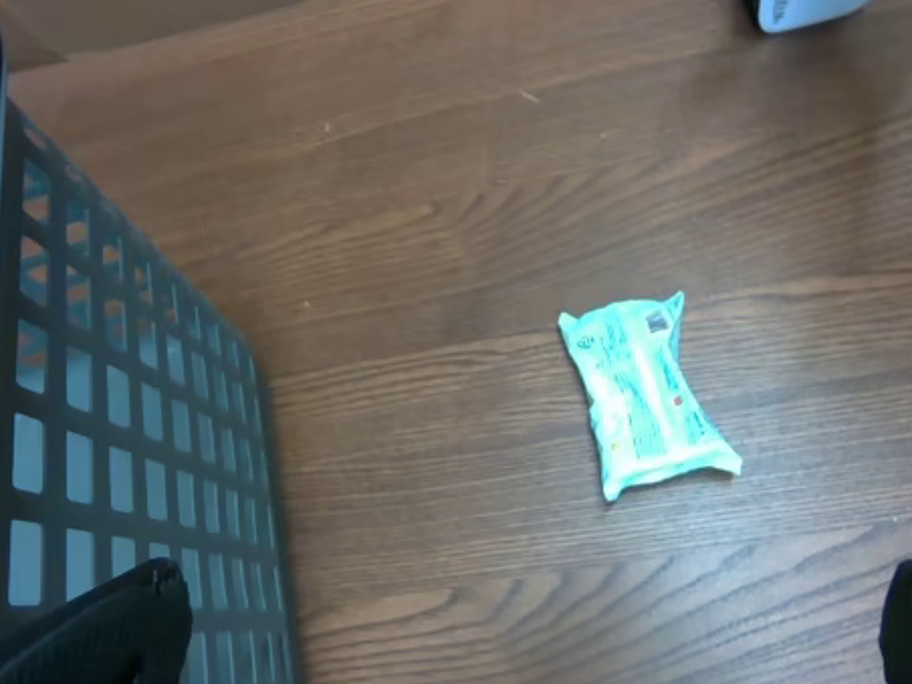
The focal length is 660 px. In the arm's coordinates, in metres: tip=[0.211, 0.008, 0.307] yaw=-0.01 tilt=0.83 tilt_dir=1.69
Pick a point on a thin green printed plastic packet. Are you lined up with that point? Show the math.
Thin green printed plastic packet: pixel (658, 440)
Where the gripper would land if lowered vertically: (596, 611)
Error right in the image ≈ 0.041 m
Error up in the image ≈ 0.095 m
Image right, in the arm's axes = (cos(yaw), sin(yaw)) = (cos(-0.01), sin(-0.01)) = (1.000, -0.010)
Image up, in the arm's axes = (-sin(yaw), cos(yaw)) = (0.010, 1.000)
Move = error right · image right + error up · image up = 0.041 · (1.000, -0.010) + 0.095 · (0.010, 1.000) = (0.042, 0.095) m
Goal = tip + move = (0.211, 0.008) + (0.042, 0.095) = (0.253, 0.103) m
Distance to move = √(0.042² + 0.095²) = 0.104 m
Lined up (within 0.02 m)? 0.104 ≥ 0.02, so no
